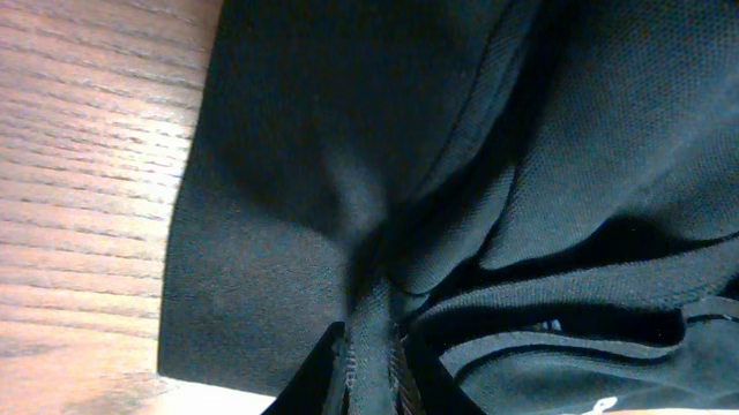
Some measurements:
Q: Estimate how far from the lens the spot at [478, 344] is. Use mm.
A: 116 millimeters
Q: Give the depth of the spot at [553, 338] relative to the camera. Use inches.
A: 4.6 inches
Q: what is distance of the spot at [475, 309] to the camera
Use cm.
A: 11.3 centimeters
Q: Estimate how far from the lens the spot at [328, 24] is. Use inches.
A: 3.4 inches
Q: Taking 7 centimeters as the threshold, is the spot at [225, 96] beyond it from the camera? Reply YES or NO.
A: YES
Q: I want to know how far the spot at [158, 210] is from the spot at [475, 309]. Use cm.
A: 9.6 centimeters
